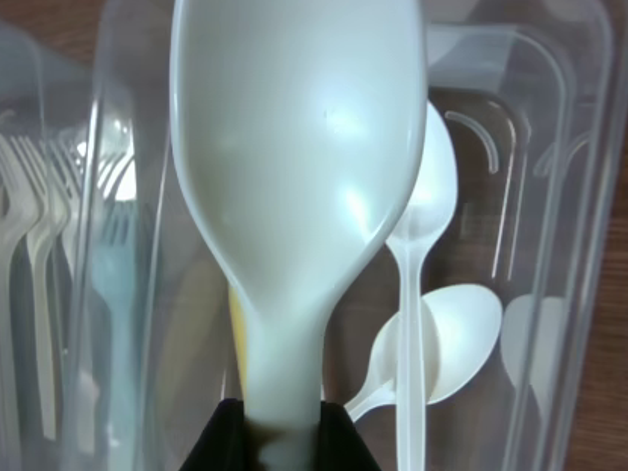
the spot at [139, 12] or the spot at [314, 459] nearer to camera
(A) the spot at [139, 12] (B) the spot at [314, 459]
(B)
Depth estimate for the spot at [88, 362], please.
(A) 12.8 cm (B) 25.6 cm
(B)
What's the distance to the spot at [126, 253] from the camera position?
(A) 57.7 cm (B) 37.7 cm (C) 24.6 cm
(C)
Which is closest to the camera between the spot at [282, 343] and the spot at [448, 247]?
(A) the spot at [448, 247] (B) the spot at [282, 343]
(B)
Kindly provide the distance between the spot at [448, 247] and the spot at [126, 253].
(A) 15.7 cm (B) 8.8 cm (C) 4.9 cm
(A)
Camera-to-spot at [18, 170] range?
(A) 37.7 cm (B) 25.9 cm (C) 55.0 cm (D) 80.1 cm
(B)
